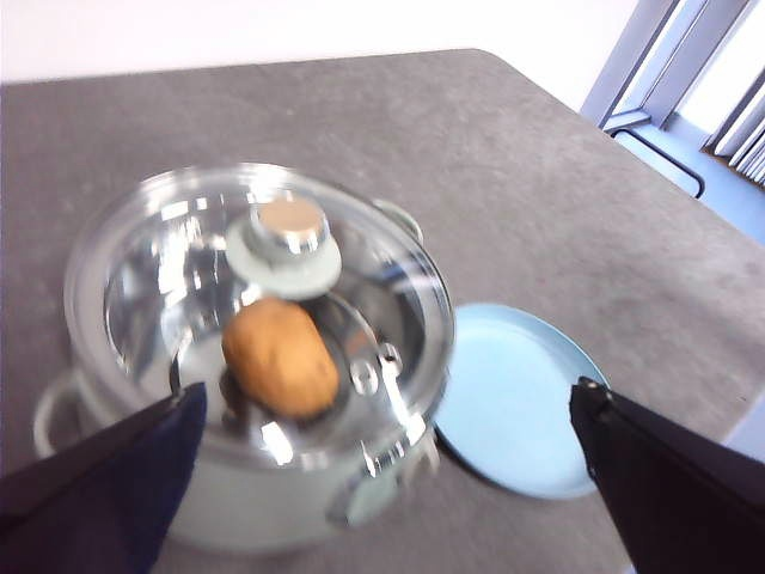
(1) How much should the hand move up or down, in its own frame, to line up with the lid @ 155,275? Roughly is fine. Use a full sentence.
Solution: For the arm to point straight at the lid @ 155,275, its up/down shift in gripper coordinates is 53 mm down.
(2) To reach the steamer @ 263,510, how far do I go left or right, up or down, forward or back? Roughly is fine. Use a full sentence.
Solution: The gripper-frame move from the fingertips to the steamer @ 263,510 is 73 mm to the left, 156 mm down and 132 mm forward.
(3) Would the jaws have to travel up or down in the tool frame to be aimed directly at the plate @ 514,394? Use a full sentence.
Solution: To aim directly at the plate @ 514,394, the end effector must shift, in its own frame, down.
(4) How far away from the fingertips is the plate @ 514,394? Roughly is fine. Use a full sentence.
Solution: From the end effector fingertips to the plate @ 514,394 it is 420 mm.
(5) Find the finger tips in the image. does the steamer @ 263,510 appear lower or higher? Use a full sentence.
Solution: In the image, the steamer @ 263,510 appears lower than the finger tips.
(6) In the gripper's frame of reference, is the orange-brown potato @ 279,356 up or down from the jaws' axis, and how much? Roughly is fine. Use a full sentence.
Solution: The gripper's vertical error to the orange-brown potato @ 279,356, expressed in its own frame, is 101 mm down.
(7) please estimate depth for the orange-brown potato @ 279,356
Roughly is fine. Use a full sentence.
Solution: The depth of the orange-brown potato @ 279,356 is 367 mm.
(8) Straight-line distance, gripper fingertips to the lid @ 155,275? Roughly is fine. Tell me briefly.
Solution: Distance from the fingertips to the lid @ 155,275: 298 mm.
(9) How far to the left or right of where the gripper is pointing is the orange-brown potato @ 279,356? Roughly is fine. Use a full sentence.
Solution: The arm's lateral step to align the jaws with the orange-brown potato @ 279,356 is 76 mm to the left.
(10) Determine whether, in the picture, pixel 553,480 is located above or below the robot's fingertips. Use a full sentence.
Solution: Pixel 553,480 appears below the robot's fingertips in the picture.
